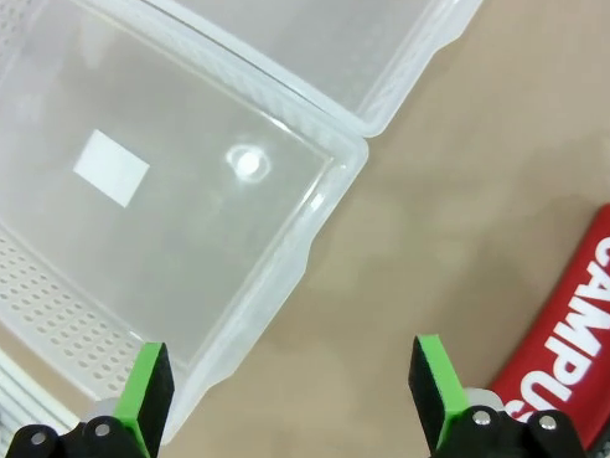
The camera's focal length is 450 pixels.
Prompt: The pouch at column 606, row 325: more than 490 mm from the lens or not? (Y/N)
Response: N.

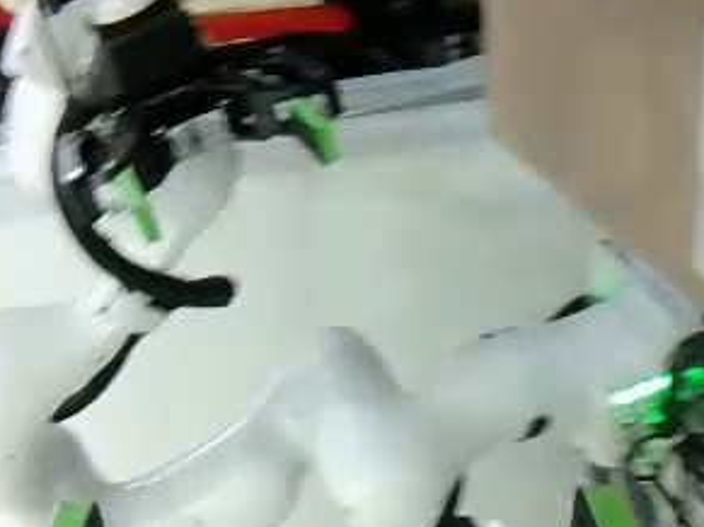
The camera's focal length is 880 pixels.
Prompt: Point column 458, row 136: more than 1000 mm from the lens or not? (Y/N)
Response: Y.

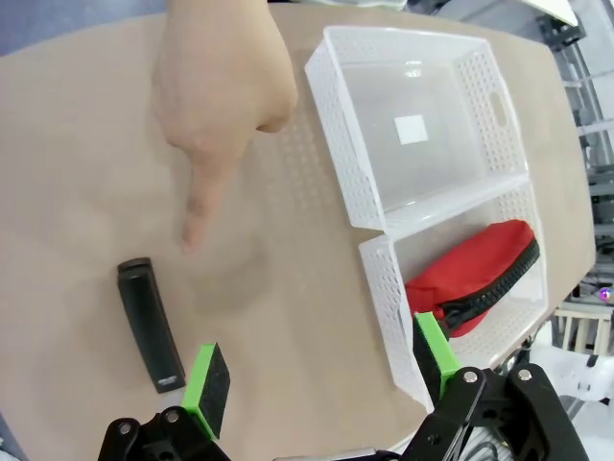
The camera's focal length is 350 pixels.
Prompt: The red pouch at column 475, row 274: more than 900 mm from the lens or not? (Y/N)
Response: N.

